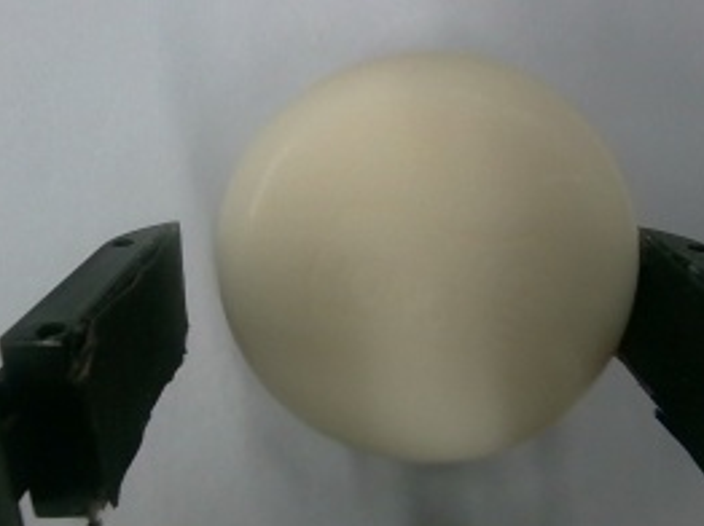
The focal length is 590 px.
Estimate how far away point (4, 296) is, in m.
0.124
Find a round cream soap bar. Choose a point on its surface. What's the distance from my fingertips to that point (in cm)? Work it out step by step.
Where the fingertips would meet: pixel (386, 278), depth ≈ 11.2 cm
Round cream soap bar: pixel (431, 232), depth ≈ 8.2 cm
Ahead = object depth − fingertip depth = 8.2 − 11.2 = -3.0 cm
Right of the fingertips ≈ 0.4 cm
Down from the fingertips ≈ -0.9 cm
Straight-line distance = √(ahead² + right² + down²) = √((-3.0)² + 0.4² + (-0.9)²) = 3.2 cm
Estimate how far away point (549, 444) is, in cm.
12.8
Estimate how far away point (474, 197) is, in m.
0.081
